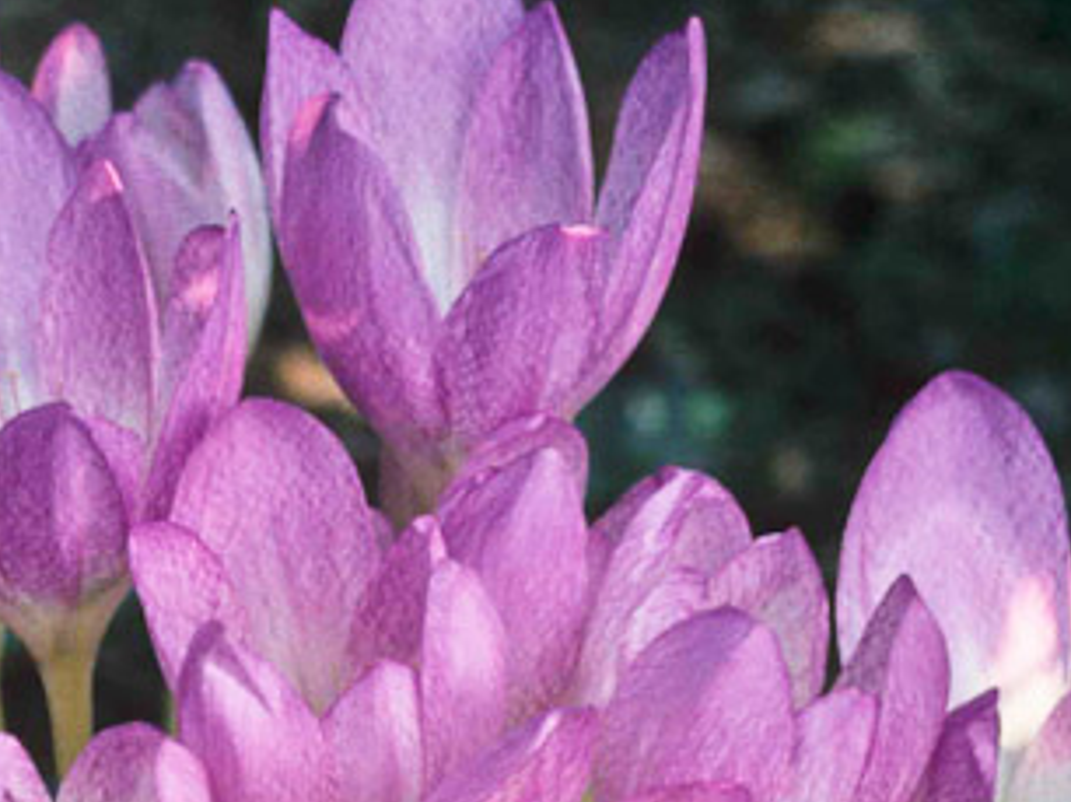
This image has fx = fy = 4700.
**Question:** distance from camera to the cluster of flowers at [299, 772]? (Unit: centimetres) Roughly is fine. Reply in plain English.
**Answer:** Looking through the camera, the cluster of flowers at [299, 772] is about 51 cm away.

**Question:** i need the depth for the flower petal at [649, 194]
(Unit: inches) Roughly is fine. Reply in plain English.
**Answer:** The distance from the camera to the flower petal at [649, 194] is 22 in.

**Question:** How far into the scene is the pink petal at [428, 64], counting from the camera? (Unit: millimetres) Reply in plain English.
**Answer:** The pink petal at [428, 64] has a depth from the camera of 575 mm.

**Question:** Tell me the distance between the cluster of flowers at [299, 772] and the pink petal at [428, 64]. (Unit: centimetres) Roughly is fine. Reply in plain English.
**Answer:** Between the cluster of flowers at [299, 772] and the pink petal at [428, 64], the distance is 11 cm.

